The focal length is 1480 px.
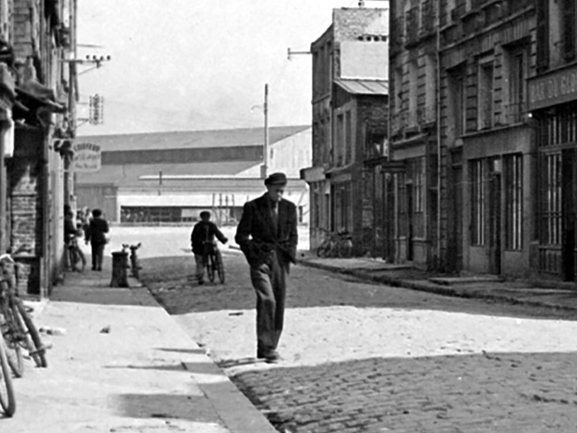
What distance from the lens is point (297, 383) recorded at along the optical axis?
39.4 ft

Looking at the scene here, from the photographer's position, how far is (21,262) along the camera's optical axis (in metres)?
23.5

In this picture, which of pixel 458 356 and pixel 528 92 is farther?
pixel 528 92

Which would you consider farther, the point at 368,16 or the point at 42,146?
the point at 368,16

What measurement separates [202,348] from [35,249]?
32.2 ft

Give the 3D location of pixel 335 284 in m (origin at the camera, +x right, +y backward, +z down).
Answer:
(0.98, -30.50, 1.40)

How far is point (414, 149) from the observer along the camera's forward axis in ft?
128

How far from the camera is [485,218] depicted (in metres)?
33.1

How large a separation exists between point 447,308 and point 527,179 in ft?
28.6

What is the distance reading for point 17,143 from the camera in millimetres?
25323

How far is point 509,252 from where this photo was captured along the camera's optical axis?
102ft

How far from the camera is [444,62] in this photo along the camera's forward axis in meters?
36.2

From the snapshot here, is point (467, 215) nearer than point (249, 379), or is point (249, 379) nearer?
point (249, 379)

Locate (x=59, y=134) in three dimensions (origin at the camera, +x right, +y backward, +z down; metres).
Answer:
(-5.30, -34.35, -1.89)

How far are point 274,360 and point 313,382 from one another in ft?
6.34

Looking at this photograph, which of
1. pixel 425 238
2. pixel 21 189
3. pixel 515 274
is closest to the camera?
pixel 21 189

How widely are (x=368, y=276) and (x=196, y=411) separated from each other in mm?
25892

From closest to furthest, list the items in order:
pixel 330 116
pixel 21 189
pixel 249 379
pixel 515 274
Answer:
pixel 249 379 < pixel 21 189 < pixel 515 274 < pixel 330 116

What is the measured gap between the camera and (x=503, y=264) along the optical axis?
103ft

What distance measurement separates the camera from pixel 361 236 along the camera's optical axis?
171 ft

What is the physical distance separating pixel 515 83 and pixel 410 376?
65.5ft

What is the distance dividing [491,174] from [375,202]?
1841cm

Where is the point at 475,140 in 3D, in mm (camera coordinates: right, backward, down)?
(4178, -32930, -1703)
